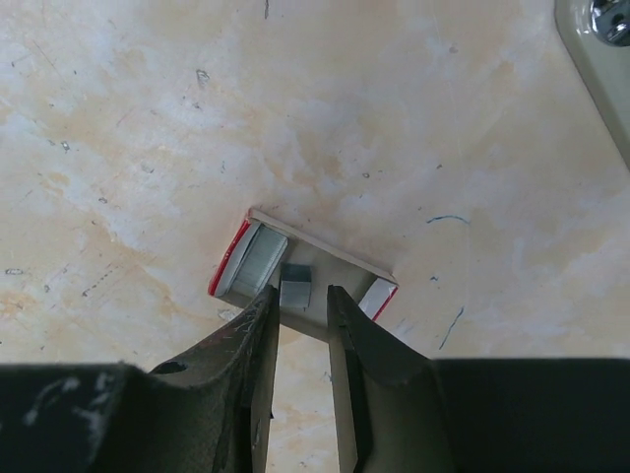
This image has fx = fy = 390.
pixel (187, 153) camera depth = 140 mm
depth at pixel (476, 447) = 31 mm
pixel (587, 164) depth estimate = 154 mm
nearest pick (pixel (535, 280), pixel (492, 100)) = pixel (492, 100)
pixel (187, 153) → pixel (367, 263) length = 84 mm
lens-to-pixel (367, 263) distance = 164 mm
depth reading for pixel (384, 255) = 163 mm
